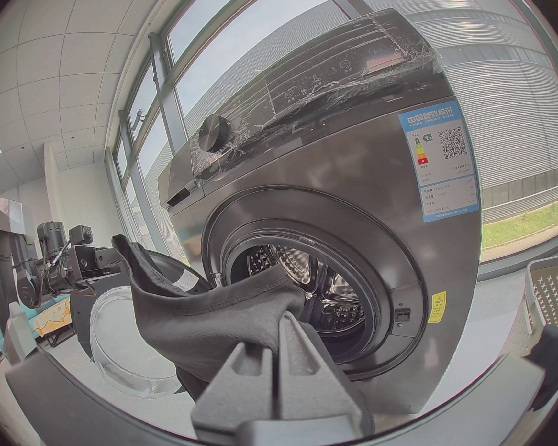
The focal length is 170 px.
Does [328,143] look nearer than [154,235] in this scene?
Yes

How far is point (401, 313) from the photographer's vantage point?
18.9cm

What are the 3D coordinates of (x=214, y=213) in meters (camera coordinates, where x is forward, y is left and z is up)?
(0.300, 0.120, 0.018)

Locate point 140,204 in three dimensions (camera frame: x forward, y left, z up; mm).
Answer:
(2093, 2122, 278)

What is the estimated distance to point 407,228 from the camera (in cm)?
15.6

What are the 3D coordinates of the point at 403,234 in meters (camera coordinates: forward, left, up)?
(0.160, -0.136, -0.012)

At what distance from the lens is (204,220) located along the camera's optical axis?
0.32 m

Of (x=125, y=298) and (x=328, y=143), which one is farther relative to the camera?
(x=125, y=298)

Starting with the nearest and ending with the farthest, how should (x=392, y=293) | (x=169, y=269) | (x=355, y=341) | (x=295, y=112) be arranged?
1. (x=295, y=112)
2. (x=392, y=293)
3. (x=355, y=341)
4. (x=169, y=269)

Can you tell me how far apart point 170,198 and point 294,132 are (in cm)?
33.0

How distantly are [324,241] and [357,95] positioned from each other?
17.3 centimetres

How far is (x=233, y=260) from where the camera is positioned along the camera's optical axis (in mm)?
323

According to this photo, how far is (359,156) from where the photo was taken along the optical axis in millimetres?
156

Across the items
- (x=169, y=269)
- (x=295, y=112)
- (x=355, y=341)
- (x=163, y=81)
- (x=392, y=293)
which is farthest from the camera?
(x=163, y=81)

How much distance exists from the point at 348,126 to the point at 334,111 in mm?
21

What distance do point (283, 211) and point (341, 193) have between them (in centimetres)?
8.3

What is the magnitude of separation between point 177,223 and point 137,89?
265.9 cm

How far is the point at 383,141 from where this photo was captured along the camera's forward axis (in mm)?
140

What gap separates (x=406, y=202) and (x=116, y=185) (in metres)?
4.36

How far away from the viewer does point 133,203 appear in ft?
8.46

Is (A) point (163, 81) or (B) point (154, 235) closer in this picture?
(A) point (163, 81)

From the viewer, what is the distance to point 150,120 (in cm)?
149.2

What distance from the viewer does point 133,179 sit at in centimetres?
206.3
